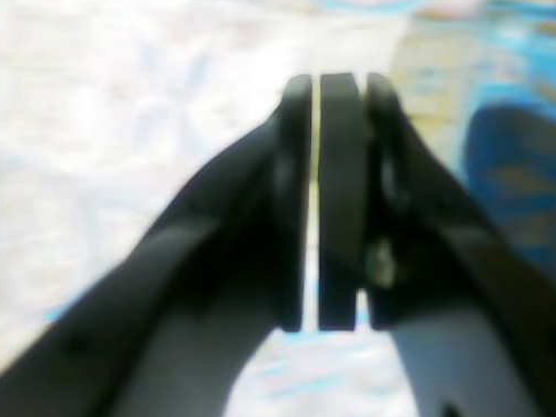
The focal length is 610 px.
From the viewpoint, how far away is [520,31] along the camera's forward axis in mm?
177

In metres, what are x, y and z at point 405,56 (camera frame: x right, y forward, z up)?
(0.044, 0.200, 0.052)

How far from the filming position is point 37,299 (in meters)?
0.333

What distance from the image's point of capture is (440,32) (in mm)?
191

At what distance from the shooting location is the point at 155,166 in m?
0.274

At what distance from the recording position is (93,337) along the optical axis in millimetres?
68

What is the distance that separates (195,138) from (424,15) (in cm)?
11.1

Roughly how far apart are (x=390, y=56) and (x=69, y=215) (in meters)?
0.185

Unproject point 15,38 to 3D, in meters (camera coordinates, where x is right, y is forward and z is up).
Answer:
(-0.132, 0.313, 0.087)

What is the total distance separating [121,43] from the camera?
0.897 feet

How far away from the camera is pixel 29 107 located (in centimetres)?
31.5

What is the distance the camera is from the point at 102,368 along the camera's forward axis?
0.065 metres

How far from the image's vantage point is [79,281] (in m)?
0.313

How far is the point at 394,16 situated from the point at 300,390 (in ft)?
0.501

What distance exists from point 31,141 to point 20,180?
0.023 m

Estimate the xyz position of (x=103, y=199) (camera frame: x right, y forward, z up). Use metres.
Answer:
(-0.081, 0.295, 0.005)

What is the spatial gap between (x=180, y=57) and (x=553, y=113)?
0.500 ft

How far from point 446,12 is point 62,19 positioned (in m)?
0.190
